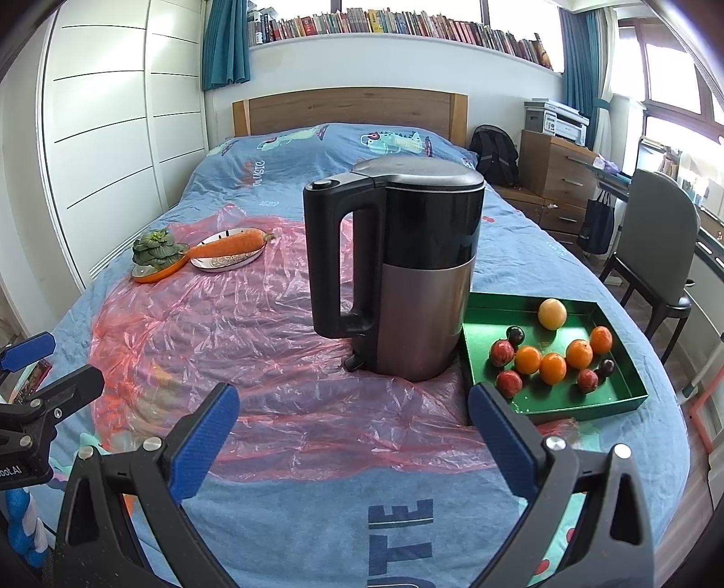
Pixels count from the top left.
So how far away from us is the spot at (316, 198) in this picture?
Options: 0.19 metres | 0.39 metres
0.19 metres
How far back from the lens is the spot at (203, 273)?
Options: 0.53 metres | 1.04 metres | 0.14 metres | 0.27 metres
0.53 metres
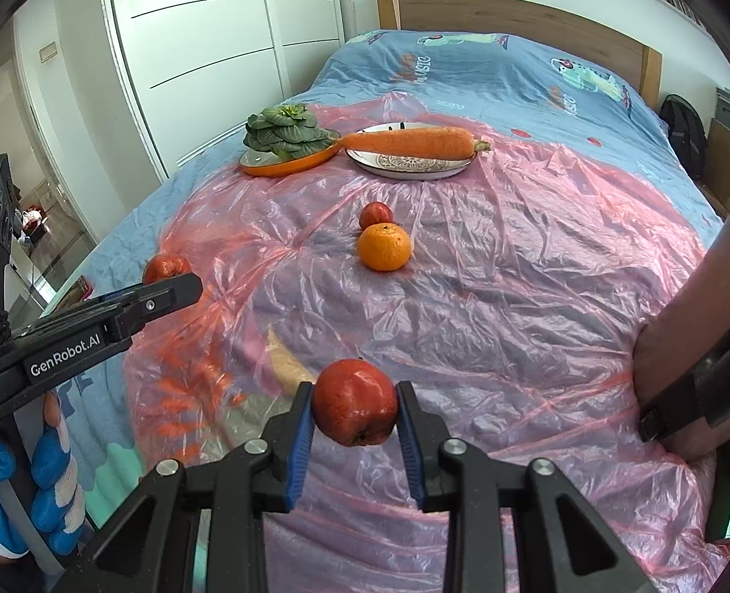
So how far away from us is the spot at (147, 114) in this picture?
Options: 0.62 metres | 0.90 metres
0.62 metres
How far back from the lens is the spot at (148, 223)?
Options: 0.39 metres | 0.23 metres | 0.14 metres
0.39 metres
